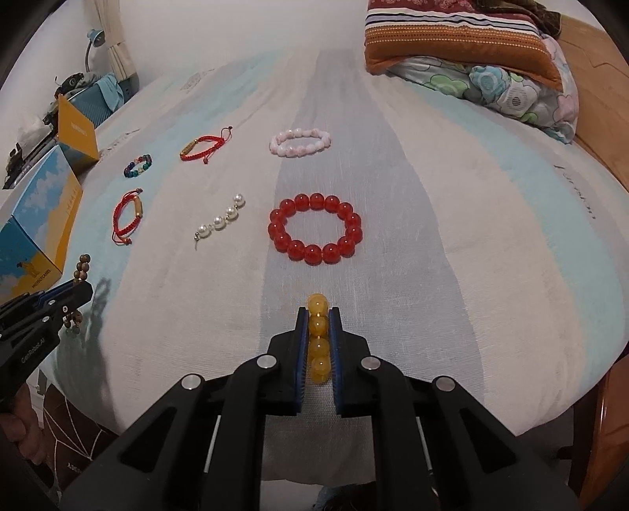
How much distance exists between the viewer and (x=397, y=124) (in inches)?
13.13

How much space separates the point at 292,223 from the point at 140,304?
148 millimetres

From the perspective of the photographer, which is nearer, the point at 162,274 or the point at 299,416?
the point at 299,416

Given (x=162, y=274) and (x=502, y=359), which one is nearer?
(x=502, y=359)

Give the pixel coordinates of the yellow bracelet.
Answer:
(318,326)

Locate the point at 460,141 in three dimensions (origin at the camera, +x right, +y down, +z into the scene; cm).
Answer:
(21.7, -17.9, 30.2)

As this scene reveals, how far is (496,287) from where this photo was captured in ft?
0.511

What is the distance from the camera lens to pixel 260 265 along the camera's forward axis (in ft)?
0.579

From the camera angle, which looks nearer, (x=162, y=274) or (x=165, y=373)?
(x=165, y=373)

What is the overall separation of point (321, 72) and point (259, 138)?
22.19 inches

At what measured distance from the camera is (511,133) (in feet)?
1.183

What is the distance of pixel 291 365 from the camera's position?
7.8cm

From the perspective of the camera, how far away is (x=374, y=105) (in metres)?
0.402

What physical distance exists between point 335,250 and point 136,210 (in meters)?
0.232

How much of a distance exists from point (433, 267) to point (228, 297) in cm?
15.2

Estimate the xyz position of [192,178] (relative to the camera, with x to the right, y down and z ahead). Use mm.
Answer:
(-152, -92, 247)

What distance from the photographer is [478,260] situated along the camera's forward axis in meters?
0.172

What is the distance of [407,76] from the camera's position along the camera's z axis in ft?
1.992
